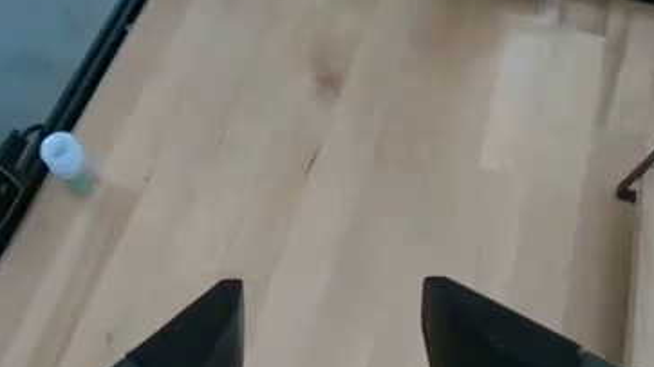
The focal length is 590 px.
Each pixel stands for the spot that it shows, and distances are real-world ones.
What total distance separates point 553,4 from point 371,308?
0.389 meters

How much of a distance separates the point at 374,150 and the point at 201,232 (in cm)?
17.8

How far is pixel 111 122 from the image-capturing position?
0.565 metres

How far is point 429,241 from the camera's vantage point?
514 mm

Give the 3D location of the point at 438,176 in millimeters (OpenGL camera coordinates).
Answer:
(101, 6, -545)

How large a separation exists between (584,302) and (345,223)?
0.679 ft

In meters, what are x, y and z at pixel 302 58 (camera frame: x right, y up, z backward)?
(-0.026, 0.128, -0.604)

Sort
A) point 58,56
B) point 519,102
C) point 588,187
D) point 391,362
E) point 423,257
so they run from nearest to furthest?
point 391,362 < point 423,257 < point 588,187 < point 519,102 < point 58,56

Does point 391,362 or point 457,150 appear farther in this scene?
point 457,150

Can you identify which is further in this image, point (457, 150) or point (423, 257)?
point (457, 150)

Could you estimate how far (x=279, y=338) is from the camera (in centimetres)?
47.1

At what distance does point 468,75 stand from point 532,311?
0.242 m

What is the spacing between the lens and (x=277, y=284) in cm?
49.3

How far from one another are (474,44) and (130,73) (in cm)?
35.6

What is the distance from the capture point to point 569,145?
563 mm

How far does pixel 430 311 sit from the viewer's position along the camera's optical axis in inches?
4.28

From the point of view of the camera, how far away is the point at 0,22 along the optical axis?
168.3 centimetres

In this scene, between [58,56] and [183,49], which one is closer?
[183,49]

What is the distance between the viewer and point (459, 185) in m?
0.541

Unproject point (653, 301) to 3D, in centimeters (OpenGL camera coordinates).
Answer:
(24.2, -8.8, -44.9)

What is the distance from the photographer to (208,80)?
59.0cm

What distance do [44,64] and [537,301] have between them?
155.5 cm

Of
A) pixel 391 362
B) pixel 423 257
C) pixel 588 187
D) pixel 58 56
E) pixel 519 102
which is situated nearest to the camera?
pixel 391 362
